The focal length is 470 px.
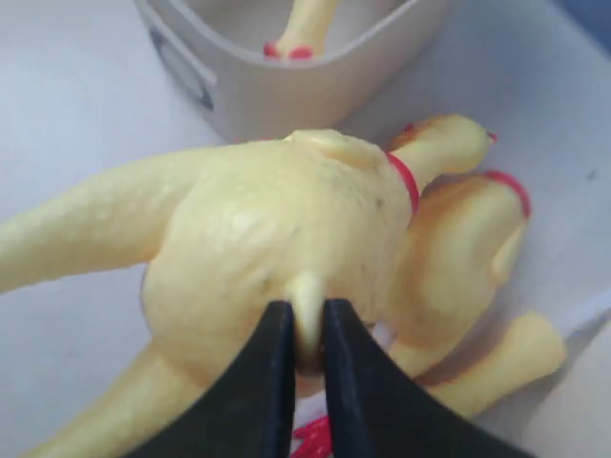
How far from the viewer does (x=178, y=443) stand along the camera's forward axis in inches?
2.49

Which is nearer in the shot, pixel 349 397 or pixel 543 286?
pixel 349 397

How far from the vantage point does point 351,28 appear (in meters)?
0.409

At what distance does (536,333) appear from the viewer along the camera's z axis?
0.321 metres

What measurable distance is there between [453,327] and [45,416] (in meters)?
0.269

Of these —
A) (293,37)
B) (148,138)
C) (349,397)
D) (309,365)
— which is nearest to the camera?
(349,397)

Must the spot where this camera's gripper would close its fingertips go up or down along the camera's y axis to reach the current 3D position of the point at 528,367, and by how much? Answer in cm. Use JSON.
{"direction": "down", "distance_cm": 7.0}

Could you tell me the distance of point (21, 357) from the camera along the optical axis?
1.038 ft

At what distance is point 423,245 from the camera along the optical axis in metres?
0.300

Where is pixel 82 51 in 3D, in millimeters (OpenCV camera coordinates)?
(-178, -128, 382)

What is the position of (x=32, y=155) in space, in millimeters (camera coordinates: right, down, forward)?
(-203, -42, 356)

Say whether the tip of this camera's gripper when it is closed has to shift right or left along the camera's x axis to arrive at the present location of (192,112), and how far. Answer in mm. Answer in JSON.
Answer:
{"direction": "left", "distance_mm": 91}

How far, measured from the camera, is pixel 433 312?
0.956 ft

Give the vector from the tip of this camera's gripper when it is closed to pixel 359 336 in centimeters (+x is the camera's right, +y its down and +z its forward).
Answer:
(1.0, -0.8, -2.5)

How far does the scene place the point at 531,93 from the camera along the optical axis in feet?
1.347

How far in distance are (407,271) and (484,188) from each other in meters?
0.083

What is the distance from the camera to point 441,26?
1.332ft

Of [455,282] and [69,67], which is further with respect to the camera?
[69,67]

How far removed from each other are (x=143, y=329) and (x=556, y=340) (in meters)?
0.281

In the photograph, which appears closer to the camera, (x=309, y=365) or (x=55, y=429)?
(x=309, y=365)

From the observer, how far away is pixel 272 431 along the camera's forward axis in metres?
0.077

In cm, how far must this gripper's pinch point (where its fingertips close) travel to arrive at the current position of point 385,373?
4.1

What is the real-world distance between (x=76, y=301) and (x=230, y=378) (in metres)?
0.289

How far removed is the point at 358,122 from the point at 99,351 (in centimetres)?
25.8

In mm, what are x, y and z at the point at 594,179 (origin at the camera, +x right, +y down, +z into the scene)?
(242, -25, 396)

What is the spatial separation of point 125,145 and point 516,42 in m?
0.346

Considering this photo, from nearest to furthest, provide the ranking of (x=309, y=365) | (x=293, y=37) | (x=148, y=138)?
(x=309, y=365), (x=293, y=37), (x=148, y=138)
